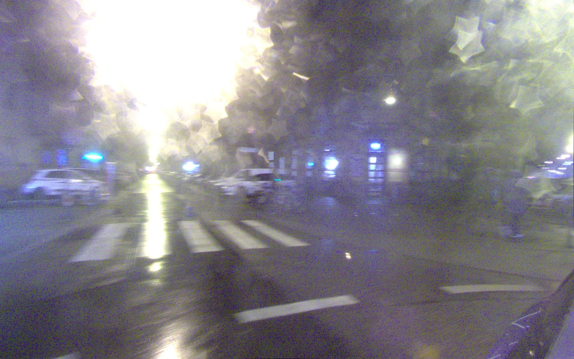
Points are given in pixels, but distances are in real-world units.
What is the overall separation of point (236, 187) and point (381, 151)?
30.8ft

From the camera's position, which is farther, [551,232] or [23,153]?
[23,153]

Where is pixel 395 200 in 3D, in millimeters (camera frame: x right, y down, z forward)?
(6258, 1302, 16468)

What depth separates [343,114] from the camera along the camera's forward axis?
19529mm

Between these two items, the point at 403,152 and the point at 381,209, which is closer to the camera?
the point at 381,209

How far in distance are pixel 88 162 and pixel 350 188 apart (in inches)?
1623

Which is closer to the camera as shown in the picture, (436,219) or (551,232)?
(551,232)

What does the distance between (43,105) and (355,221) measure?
28.6 meters

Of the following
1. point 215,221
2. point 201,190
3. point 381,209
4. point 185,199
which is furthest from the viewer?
point 201,190

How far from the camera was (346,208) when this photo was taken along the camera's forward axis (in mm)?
12920

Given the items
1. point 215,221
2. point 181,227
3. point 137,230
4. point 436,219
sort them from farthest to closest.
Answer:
1. point 436,219
2. point 215,221
3. point 181,227
4. point 137,230

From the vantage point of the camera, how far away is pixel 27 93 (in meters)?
21.9

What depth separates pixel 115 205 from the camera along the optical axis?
13346mm

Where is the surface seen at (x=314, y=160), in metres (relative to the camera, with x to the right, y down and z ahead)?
(2.45, -1.15, 23.00)

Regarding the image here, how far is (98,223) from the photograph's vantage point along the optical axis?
851cm

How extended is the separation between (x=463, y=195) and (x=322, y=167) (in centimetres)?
925

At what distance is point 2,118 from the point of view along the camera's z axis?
1834 cm

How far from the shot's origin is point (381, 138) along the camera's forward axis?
1905 centimetres

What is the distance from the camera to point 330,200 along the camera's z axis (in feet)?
54.1

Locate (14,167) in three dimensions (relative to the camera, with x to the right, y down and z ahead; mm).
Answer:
(-18142, -584, 20030)

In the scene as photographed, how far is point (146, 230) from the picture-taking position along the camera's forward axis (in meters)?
7.75

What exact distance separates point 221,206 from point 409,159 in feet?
38.8

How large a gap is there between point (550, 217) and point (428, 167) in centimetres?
1045
